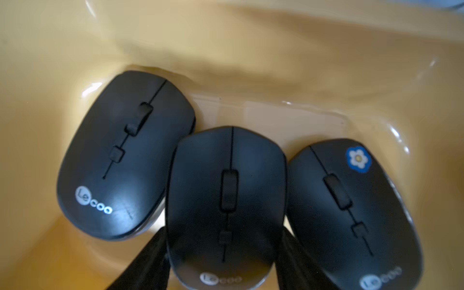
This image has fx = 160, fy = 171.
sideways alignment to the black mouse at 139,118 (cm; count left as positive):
+4.6
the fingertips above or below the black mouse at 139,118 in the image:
below
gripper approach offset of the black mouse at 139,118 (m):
0.019
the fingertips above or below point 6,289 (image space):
above
